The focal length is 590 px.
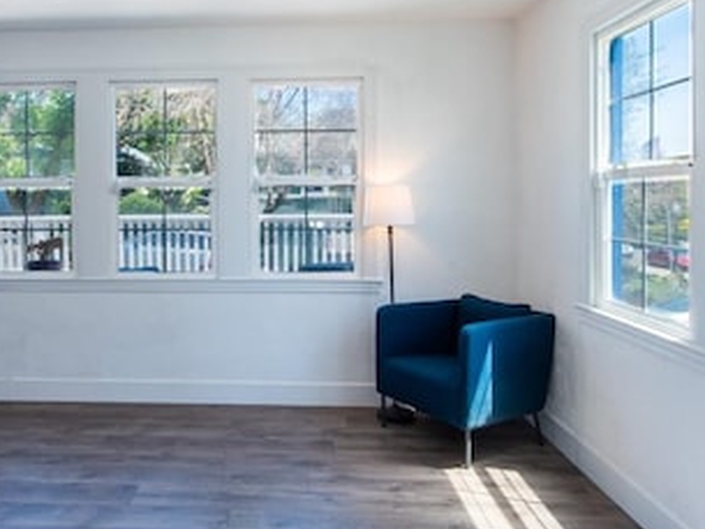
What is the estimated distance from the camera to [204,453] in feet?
10.5

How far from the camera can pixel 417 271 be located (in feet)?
13.2

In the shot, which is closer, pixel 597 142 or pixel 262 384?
pixel 597 142

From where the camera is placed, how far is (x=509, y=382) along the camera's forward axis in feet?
11.0

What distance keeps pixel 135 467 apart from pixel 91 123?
2.18m

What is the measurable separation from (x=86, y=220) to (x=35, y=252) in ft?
1.46

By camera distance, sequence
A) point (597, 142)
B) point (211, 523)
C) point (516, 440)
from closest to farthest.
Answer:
point (211, 523) < point (597, 142) < point (516, 440)

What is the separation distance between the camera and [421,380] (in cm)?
339

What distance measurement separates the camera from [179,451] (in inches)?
126

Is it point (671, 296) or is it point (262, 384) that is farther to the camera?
point (262, 384)

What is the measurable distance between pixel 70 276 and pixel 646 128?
341 centimetres

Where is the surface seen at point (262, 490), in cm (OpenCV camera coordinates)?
(-44, 103, 284)

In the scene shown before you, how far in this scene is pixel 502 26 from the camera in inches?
152

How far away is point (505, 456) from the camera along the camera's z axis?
342 cm

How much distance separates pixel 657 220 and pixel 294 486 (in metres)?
2.00

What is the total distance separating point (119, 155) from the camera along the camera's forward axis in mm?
3775

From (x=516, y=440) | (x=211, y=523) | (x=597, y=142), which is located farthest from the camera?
(x=516, y=440)

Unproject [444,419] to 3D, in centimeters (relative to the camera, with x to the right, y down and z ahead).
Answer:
(44, 77, 326)

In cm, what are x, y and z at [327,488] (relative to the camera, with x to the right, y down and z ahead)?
(-15, 103, 292)

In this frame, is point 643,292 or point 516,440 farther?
point 516,440

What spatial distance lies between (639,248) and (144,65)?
3013mm

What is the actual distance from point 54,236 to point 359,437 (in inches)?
93.5

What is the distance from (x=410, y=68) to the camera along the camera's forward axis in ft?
12.6
